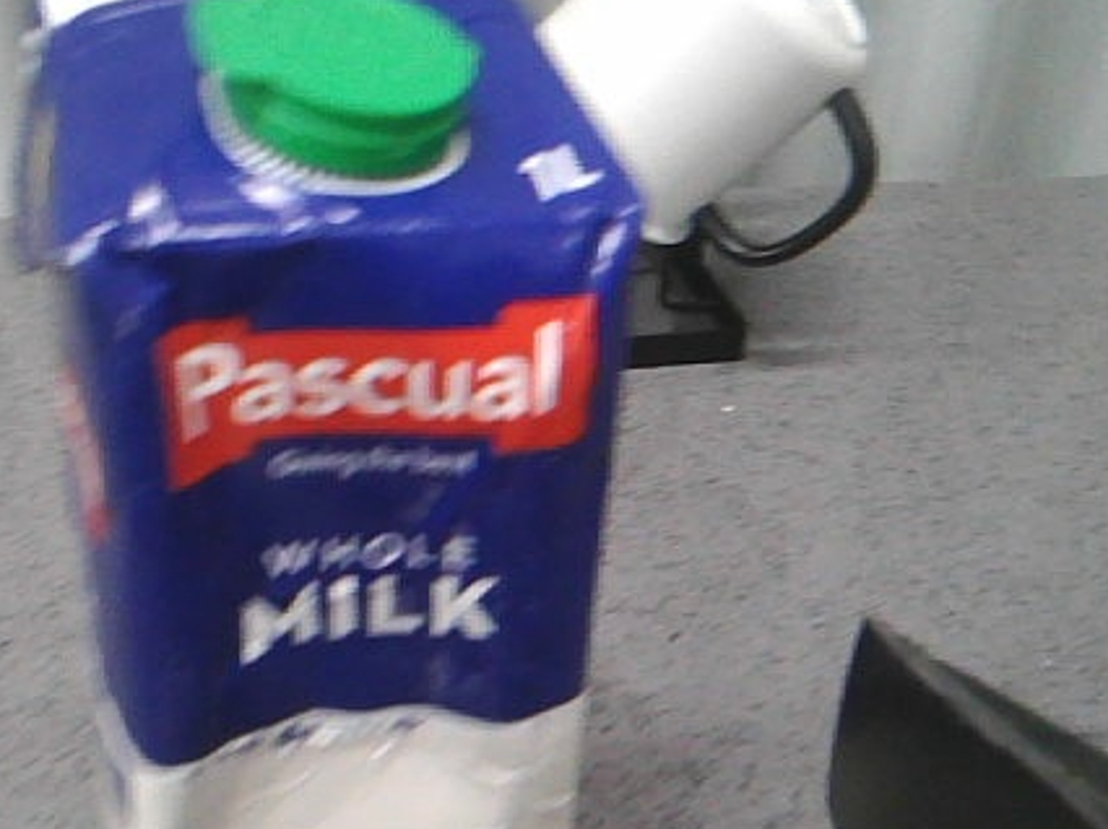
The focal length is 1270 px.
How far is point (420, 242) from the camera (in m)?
0.149
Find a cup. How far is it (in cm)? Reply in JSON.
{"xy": [713, 35], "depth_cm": 39.0}
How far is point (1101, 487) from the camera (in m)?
0.422
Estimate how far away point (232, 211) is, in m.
0.146
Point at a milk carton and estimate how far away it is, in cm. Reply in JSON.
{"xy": [331, 222], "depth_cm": 14.6}
